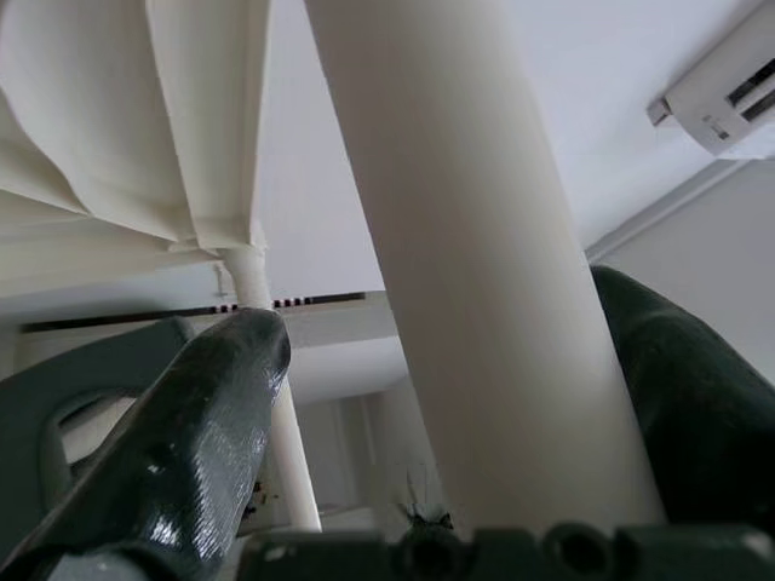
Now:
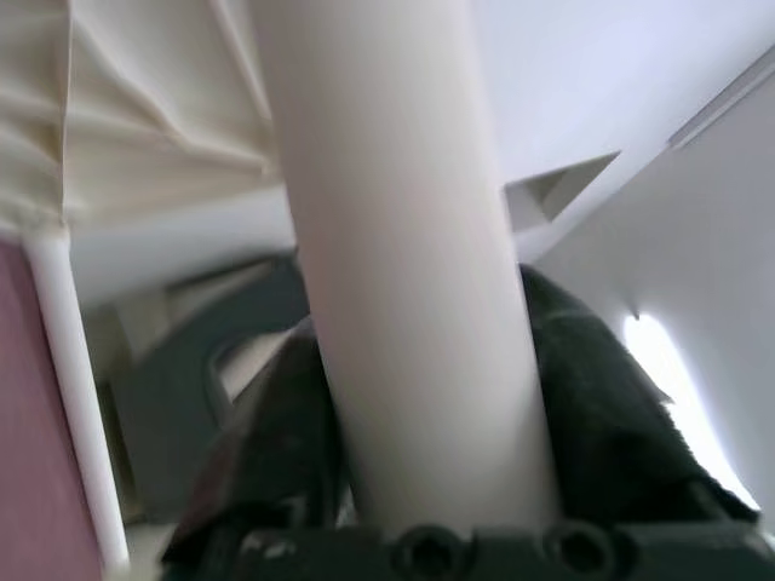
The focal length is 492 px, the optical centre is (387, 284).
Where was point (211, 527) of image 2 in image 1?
on the gripper
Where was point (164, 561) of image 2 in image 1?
on the gripper
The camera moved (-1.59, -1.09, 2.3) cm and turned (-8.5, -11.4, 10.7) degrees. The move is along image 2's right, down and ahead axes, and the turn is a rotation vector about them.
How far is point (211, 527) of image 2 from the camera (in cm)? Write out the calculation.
Same point in image 1: it moves with the camera, so can't triangulate
Depth ~ 6.9 cm
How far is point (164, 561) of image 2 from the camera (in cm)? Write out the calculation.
Same point in image 1: it moves with the camera, so can't triangulate
Depth ~ 6.7 cm
